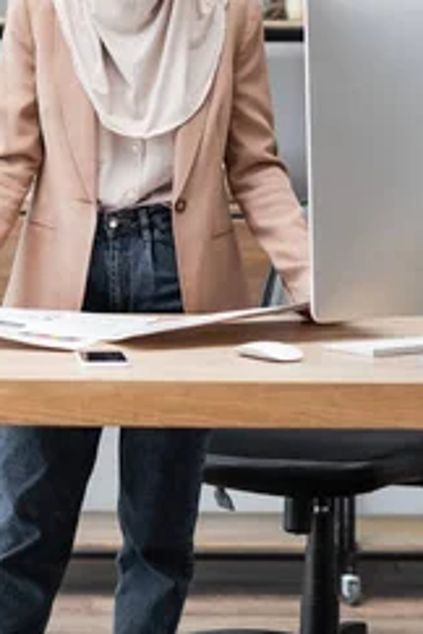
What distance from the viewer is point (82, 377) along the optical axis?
1.89 metres

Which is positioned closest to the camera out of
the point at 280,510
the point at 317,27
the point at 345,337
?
the point at 317,27

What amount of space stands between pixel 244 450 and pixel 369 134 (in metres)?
1.15

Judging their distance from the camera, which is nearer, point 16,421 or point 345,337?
point 16,421

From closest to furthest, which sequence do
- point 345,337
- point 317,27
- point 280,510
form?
point 317,27
point 345,337
point 280,510

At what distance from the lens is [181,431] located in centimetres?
253

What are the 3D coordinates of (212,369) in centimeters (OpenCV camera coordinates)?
(0, 6, 197)

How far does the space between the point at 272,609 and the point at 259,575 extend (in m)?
0.28

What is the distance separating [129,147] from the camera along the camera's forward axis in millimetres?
2411

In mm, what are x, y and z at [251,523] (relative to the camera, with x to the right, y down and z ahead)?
(94, 482, 4048)

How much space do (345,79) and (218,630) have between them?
1.57 meters

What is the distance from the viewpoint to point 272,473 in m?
2.90

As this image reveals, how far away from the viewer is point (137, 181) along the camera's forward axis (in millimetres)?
2406

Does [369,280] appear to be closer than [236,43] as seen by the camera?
Yes

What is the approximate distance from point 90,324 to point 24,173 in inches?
15.3

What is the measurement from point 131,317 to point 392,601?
1745 mm

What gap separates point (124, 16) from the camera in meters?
2.39

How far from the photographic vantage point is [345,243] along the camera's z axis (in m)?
1.95

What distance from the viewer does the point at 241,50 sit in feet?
8.16

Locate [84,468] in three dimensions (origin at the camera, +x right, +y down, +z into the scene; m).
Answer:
(-0.19, 0.22, 2.51)

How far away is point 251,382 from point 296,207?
0.64m

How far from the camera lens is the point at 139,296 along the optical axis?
7.98 feet

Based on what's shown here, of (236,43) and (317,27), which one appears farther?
(236,43)
